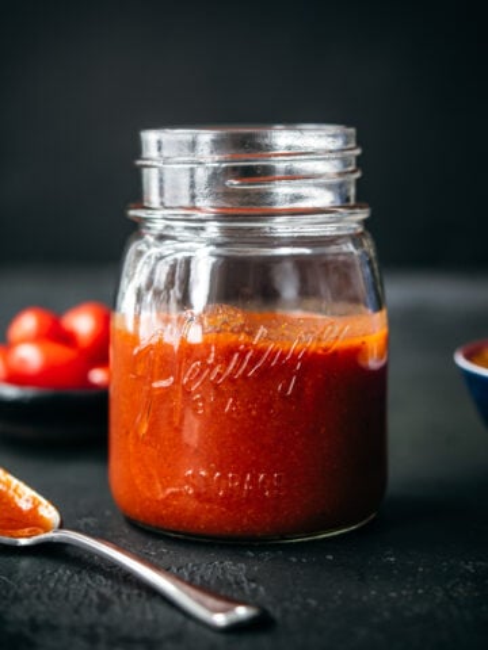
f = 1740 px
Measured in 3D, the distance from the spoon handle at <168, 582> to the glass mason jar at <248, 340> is nine centimetres.
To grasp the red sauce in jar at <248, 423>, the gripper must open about eight centimetres.
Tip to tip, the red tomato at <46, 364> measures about three centimetres.
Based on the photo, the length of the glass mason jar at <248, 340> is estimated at thirteen centimetres.
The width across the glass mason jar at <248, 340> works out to eight centimetres.
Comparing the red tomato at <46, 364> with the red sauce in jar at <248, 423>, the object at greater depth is the red tomato.
